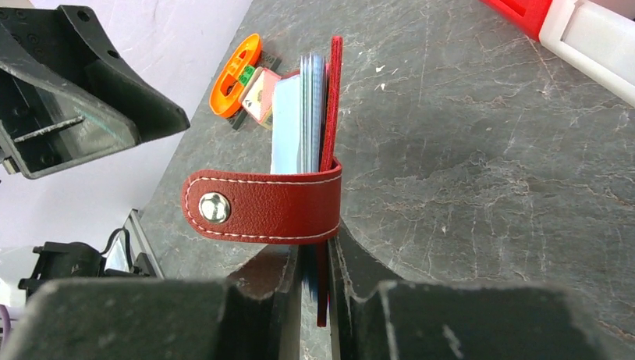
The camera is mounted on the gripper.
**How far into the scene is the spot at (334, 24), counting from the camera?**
approx. 43.9 cm

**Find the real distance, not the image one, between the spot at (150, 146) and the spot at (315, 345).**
approx. 65.0 cm

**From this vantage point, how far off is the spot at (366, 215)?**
approx. 27.7 cm

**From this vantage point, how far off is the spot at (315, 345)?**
approx. 26.2 cm

